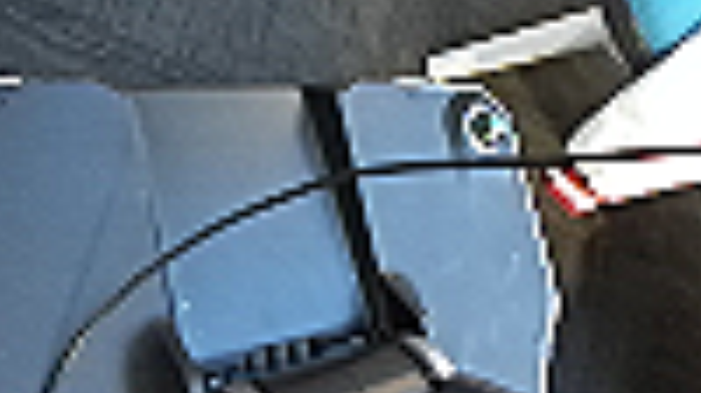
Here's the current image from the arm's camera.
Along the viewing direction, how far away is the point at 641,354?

It's 123.4 centimeters away.

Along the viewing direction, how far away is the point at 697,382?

It's 132.8 centimeters away.

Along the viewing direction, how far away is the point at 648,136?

It's 70.9 centimeters away.

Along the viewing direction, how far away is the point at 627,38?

It's 72.7 centimeters away.

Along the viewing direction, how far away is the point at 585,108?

It's 121.9 centimeters away.

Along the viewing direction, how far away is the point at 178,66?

It's 79.7 centimeters away.

